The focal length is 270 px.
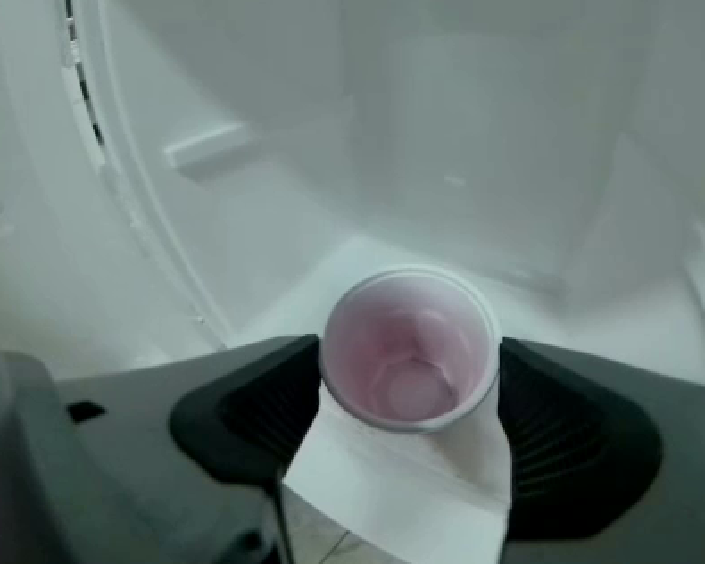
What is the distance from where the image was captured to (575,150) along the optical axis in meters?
0.134

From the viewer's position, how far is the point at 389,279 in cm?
10.5

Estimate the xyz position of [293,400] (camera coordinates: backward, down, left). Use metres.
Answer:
(-0.088, 0.038, 0.019)

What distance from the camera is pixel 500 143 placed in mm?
166

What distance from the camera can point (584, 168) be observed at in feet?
0.448

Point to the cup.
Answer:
(409,347)

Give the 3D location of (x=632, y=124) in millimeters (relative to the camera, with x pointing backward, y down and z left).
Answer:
(-97, -95, -184)

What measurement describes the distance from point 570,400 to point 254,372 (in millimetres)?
78

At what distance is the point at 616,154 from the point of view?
116 millimetres

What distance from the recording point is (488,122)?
0.530ft

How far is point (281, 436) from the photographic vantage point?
82 mm

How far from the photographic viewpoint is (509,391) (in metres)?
0.079

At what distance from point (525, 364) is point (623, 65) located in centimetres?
19.7
